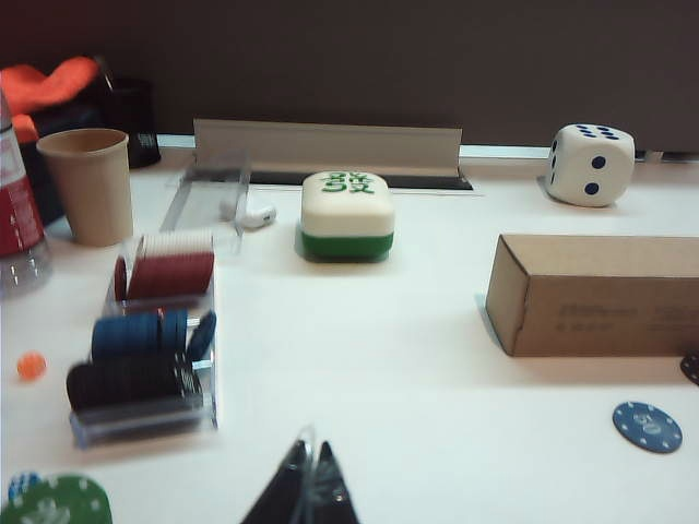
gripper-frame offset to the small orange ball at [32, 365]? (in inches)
8.0 inches left; 5.3 inches down; 7.2 inches forward.
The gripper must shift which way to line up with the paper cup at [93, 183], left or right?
Left.
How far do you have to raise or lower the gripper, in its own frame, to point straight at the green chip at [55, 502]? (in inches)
5.4 inches down.
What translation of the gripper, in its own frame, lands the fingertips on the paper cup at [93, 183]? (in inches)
9.1 inches left; 2.9 inches down; 14.0 inches forward.
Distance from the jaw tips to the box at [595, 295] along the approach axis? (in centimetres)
21.9 centimetres.
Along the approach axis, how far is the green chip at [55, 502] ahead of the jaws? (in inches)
3.4 inches.
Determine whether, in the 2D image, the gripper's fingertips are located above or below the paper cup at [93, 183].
Below.
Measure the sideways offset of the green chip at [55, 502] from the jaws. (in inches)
5.4 inches left.
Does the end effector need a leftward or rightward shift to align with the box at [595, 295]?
Right.
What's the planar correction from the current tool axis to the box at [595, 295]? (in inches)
6.6 inches right; 4.0 inches down.
